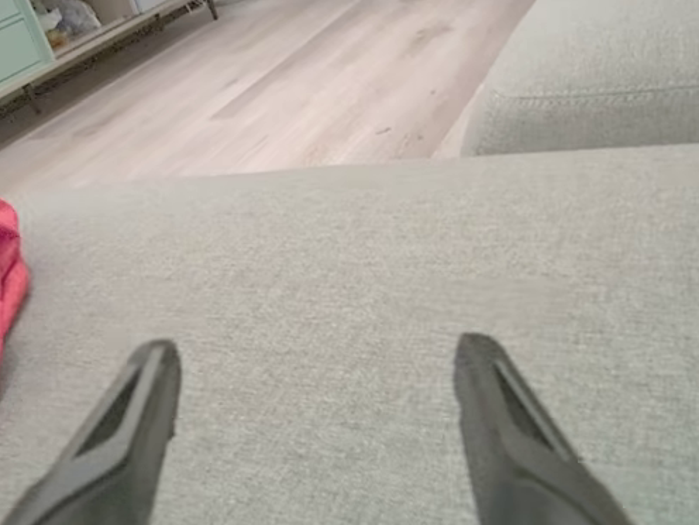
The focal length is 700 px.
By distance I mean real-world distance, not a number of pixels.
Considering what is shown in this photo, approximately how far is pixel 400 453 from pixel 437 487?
16 millimetres

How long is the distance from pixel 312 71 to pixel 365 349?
1.799 m

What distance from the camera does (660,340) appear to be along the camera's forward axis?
20.9 cm

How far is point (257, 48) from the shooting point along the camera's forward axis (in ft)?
7.732

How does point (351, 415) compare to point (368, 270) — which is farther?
point (368, 270)

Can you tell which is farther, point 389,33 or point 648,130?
point 389,33

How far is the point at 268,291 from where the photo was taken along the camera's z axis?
293mm

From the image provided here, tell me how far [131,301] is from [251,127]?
55.78 inches

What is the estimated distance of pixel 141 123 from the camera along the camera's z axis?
197.2cm

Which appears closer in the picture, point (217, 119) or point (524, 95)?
point (524, 95)

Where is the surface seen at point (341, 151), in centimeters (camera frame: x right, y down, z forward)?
(-1.7, -22.1, 141.5)

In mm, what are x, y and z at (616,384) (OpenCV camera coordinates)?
(75, 35, 199)

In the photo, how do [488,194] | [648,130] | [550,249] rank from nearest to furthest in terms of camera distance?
[550,249], [488,194], [648,130]

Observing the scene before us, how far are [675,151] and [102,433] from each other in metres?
0.322

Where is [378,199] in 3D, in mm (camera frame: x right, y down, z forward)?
(14, -32, 358)

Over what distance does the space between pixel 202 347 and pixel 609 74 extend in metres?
0.394

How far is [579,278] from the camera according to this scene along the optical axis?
246mm

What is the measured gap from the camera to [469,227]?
0.993 feet

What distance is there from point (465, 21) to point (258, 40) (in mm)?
807

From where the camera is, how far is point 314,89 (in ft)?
5.930

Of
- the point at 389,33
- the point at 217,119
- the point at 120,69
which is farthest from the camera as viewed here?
the point at 120,69

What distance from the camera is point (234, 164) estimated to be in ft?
4.954

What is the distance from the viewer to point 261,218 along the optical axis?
1.218 ft
